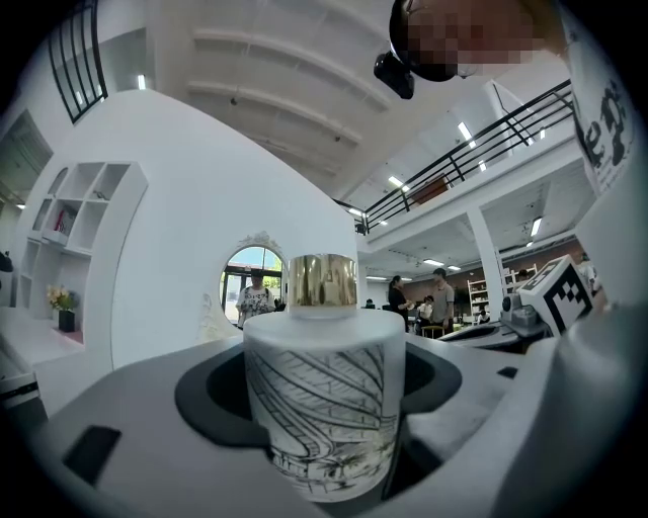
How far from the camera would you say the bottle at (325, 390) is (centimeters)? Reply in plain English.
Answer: Relative to the camera, the bottle at (325, 390) sits at a depth of 5.9 centimeters.
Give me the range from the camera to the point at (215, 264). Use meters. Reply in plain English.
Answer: Seen from the camera, the point at (215, 264) lies at a depth of 0.830 meters.
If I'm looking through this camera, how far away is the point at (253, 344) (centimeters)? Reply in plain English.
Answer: The point at (253, 344) has a depth from the camera of 7.3 centimeters.
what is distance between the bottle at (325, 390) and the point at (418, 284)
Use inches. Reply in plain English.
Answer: The straight-line distance between the bottle at (325, 390) and the point at (418, 284) is 282.6 inches.
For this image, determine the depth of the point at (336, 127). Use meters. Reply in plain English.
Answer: The distance from the camera to the point at (336, 127) is 3.589 meters.
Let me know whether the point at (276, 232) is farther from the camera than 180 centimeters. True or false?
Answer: False.
